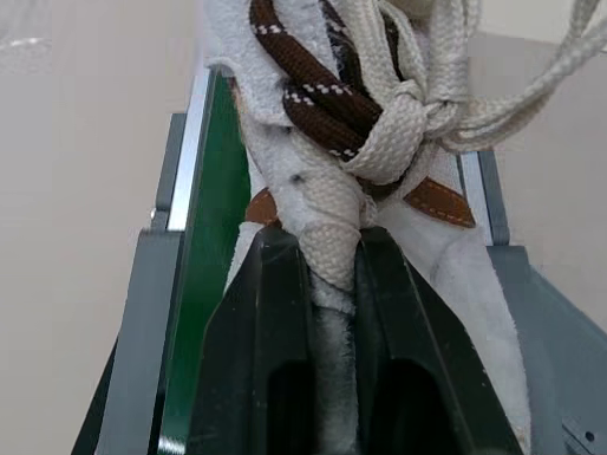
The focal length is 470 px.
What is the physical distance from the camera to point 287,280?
0.071 metres

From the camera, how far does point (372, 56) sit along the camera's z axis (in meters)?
0.084

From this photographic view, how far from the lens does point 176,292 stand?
11.7 centimetres

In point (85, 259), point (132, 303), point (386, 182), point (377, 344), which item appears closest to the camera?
point (377, 344)

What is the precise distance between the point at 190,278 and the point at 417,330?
0.233 ft

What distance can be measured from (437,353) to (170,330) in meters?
0.071

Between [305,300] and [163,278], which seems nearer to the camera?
[305,300]

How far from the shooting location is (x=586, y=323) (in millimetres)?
156

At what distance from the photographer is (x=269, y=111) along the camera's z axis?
85mm

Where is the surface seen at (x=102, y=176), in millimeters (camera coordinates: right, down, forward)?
(-96, -24, 217)

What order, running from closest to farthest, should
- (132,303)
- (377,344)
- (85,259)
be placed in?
(377,344) → (132,303) → (85,259)

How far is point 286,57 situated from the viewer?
0.267 ft

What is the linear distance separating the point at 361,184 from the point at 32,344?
16.1 cm

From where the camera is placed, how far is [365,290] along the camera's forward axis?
2.85 inches

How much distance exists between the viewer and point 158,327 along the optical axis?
0.369ft

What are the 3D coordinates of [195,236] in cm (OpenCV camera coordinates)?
(-2.9, 0.2, 12.6)

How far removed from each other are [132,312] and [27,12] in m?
0.247

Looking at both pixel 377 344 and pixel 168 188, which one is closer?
pixel 377 344

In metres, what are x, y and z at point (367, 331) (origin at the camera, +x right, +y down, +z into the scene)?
(0.009, 0.015, 0.069)

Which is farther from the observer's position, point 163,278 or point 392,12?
point 163,278

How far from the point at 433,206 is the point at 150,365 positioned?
75 mm

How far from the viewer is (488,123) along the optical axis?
0.272 ft
